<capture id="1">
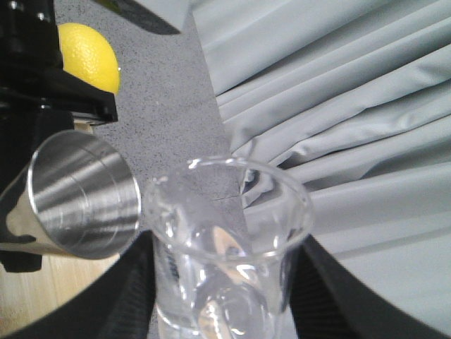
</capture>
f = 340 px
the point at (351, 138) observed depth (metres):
0.54
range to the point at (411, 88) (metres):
0.52
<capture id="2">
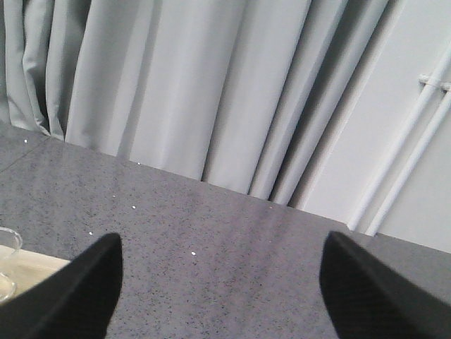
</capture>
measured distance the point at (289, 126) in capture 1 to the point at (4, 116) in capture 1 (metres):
0.51
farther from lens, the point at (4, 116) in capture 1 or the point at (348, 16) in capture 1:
point at (348, 16) in capture 1
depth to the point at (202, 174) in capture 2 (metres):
0.77
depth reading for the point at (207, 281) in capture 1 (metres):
0.09
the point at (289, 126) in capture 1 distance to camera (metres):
0.61
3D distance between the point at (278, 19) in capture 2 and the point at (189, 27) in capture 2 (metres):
0.17
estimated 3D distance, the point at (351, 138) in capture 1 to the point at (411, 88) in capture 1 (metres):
0.11
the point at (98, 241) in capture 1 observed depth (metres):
0.13
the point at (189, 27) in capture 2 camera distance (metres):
0.64
